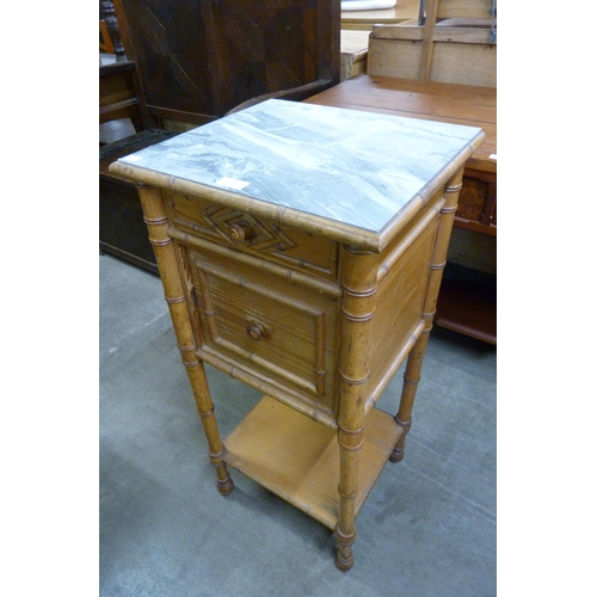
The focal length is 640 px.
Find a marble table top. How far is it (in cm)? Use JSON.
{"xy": [313, 160], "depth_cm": 106.2}
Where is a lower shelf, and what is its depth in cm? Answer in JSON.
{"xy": [306, 456], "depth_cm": 153.8}
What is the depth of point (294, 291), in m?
1.064
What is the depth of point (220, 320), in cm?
123.5
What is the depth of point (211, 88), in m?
2.246
